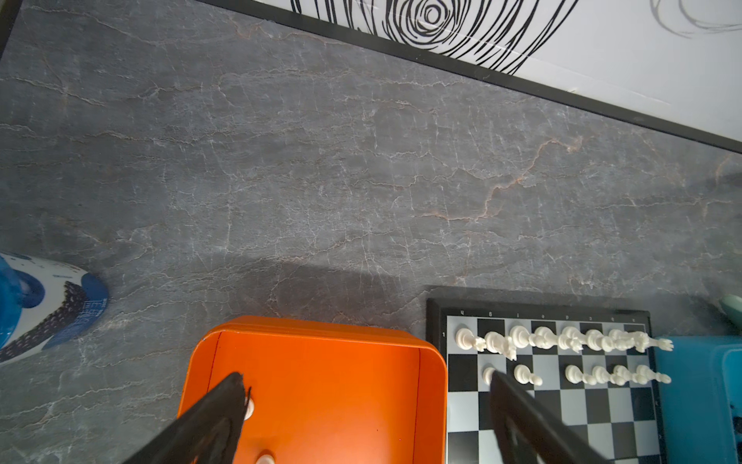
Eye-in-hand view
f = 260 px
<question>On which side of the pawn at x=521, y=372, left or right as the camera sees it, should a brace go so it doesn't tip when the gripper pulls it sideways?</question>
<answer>left</answer>
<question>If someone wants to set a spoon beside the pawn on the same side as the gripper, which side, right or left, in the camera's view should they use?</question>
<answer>left</answer>
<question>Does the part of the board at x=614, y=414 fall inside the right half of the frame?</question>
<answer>yes</answer>
